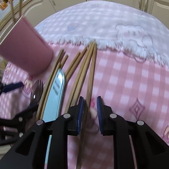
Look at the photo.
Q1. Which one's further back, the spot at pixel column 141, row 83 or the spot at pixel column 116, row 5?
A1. The spot at pixel column 116, row 5

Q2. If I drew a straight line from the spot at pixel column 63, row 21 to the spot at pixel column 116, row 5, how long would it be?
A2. 0.17 m

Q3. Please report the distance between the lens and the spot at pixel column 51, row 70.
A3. 0.16 m

